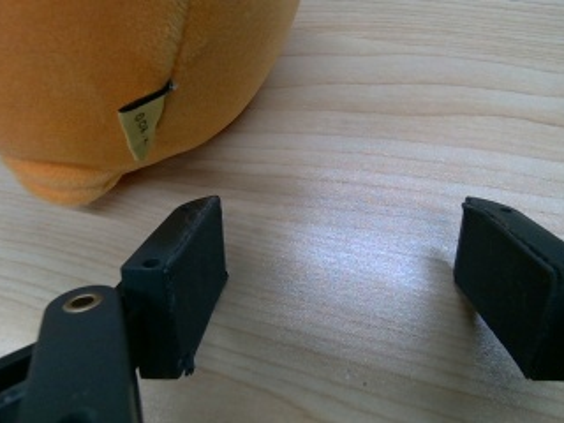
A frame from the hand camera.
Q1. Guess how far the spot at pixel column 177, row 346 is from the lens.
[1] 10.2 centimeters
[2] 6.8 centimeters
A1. 2

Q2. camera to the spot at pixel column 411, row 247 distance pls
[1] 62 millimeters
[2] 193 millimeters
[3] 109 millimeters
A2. 3

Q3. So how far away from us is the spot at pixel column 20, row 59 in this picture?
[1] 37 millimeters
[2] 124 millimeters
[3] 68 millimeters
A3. 3

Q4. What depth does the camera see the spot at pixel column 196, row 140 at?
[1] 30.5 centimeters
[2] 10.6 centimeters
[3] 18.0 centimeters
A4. 2

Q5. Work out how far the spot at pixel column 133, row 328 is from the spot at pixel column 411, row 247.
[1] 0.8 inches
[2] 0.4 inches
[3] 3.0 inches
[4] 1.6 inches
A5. 3

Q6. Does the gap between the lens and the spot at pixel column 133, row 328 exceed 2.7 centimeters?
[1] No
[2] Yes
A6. 2

